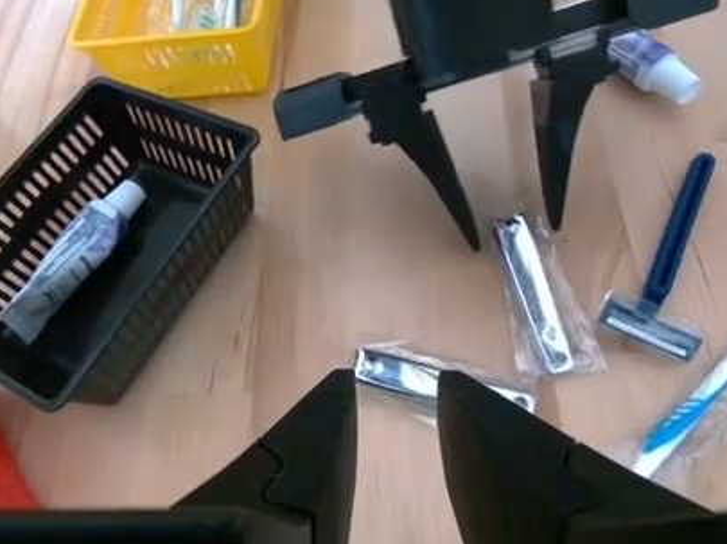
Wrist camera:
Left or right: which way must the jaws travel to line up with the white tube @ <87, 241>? Left, I think.
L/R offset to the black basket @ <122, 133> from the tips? 13.7 cm left or so.
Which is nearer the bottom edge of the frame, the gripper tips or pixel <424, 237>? The gripper tips are closer to the bottom edge than pixel <424, 237>.
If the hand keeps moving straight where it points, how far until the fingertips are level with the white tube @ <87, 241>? Around 19.3 cm forward.
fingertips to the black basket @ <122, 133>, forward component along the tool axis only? Around 24.3 cm forward.
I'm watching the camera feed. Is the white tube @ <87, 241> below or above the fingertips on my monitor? The white tube @ <87, 241> appears above the fingertips in the photo.
